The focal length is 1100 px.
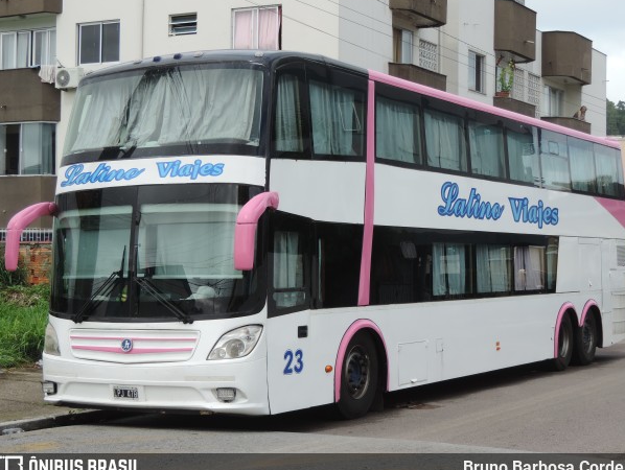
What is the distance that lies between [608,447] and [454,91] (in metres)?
22.9

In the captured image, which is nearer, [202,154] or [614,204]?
[202,154]

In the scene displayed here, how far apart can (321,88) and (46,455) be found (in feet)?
16.4

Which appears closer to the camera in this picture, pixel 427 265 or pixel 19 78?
pixel 427 265

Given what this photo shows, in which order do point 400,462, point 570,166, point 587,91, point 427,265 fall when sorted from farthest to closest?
point 587,91, point 570,166, point 427,265, point 400,462

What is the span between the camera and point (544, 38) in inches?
1544

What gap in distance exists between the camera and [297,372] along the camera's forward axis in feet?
37.5

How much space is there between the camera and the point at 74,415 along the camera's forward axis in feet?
40.0

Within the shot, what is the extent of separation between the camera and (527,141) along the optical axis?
17.2m

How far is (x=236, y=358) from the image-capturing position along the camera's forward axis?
35.2 ft

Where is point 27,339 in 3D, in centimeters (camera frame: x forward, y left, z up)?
(1644, 424, -156)

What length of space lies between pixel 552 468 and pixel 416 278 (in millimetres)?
5059

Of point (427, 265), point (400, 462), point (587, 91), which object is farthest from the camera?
point (587, 91)

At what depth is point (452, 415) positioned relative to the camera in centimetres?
1299

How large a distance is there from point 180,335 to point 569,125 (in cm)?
3039

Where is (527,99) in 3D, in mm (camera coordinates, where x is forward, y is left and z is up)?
(37912, -7386, 4655)

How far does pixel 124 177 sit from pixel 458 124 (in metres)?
5.48

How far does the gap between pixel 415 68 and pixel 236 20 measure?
488cm

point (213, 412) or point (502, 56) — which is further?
point (502, 56)

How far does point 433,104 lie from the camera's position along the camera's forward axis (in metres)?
14.5

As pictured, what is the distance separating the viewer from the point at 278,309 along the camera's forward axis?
1120 cm

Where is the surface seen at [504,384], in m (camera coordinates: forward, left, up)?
(16.55, -2.88, -2.25)

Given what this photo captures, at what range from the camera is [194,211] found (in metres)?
11.1
